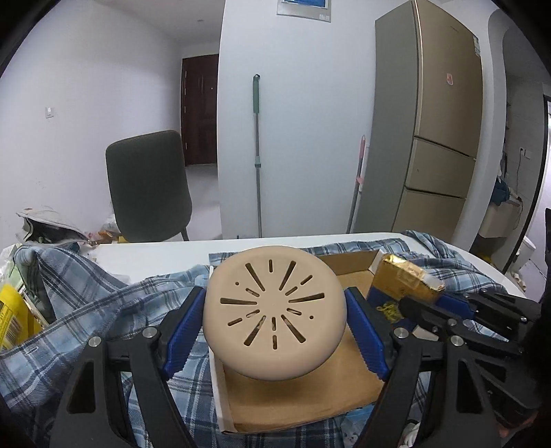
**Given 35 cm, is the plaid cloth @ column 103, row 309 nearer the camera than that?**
Yes.

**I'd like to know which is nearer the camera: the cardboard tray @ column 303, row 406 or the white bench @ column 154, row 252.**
Should be the cardboard tray.

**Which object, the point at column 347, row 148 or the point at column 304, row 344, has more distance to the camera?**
That would be the point at column 347, row 148.

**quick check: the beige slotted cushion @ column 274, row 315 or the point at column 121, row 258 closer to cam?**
Pretty sure it's the beige slotted cushion @ column 274, row 315.

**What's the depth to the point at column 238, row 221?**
It's roughly 144 cm from the lens.

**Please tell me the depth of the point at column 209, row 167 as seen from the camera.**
That's 375 cm.

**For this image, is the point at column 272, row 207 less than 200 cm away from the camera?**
Yes.

